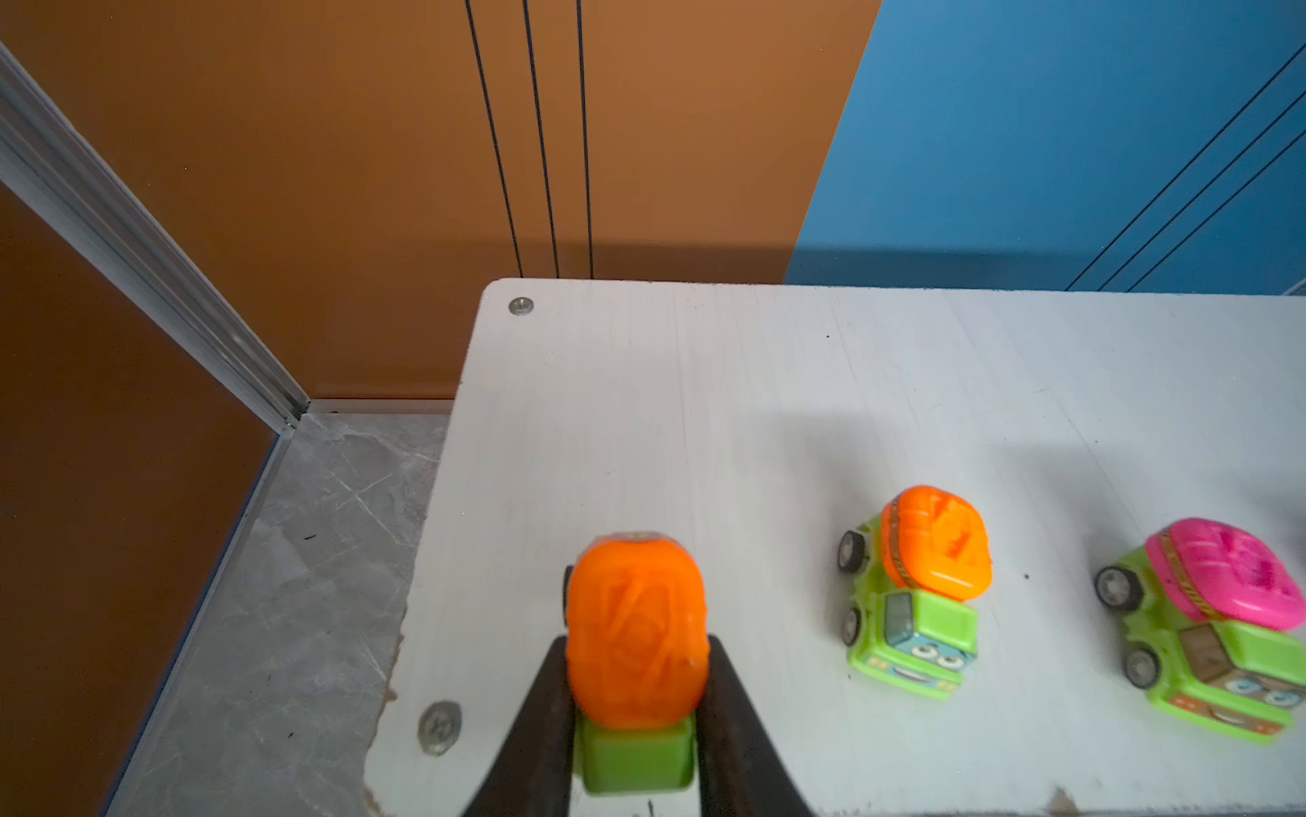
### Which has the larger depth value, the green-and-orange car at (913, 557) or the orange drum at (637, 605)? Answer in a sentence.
As for the green-and-orange car at (913, 557) and the orange drum at (637, 605), the farther away is the green-and-orange car.

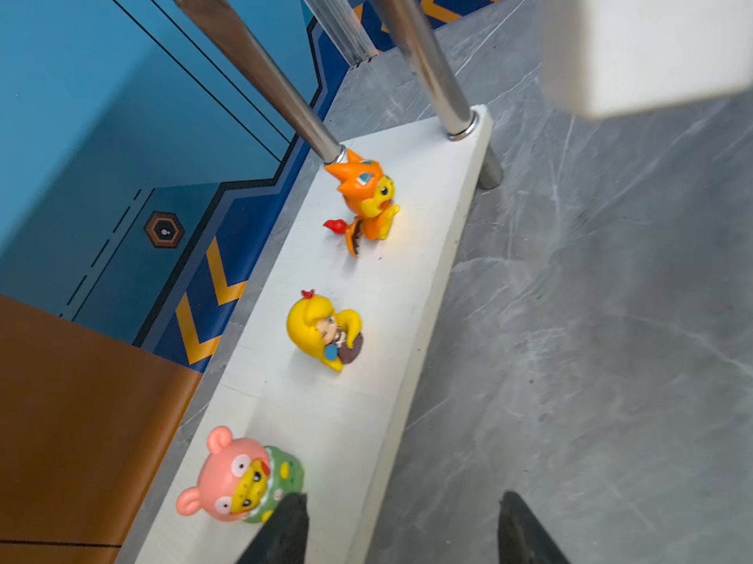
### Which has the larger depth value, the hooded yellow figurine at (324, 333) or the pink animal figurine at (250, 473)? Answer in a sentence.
As for the hooded yellow figurine at (324, 333) and the pink animal figurine at (250, 473), the farther away is the hooded yellow figurine.

